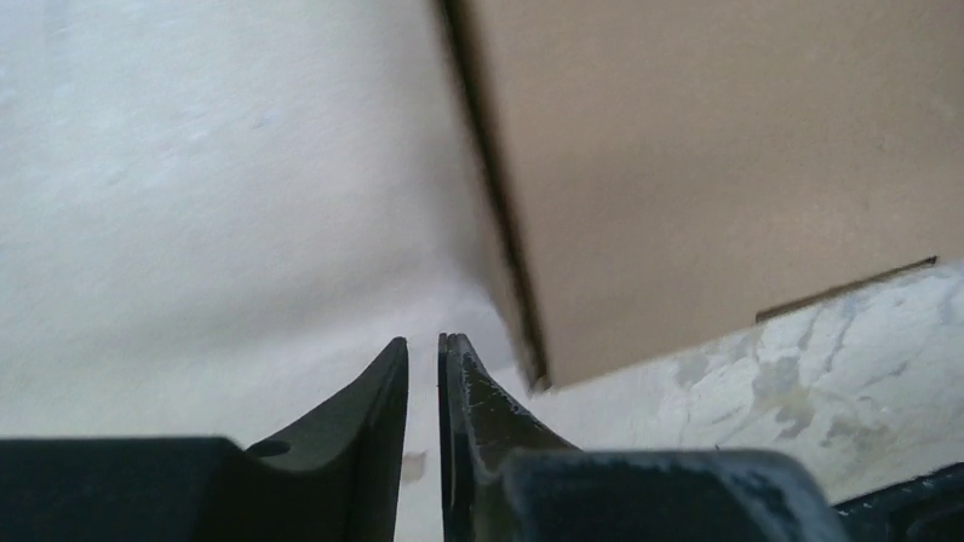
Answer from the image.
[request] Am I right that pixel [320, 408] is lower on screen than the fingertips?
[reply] yes
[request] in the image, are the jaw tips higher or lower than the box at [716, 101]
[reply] lower
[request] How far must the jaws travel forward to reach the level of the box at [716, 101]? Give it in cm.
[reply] 2.9
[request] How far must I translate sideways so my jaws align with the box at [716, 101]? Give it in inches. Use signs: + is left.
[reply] -2.7
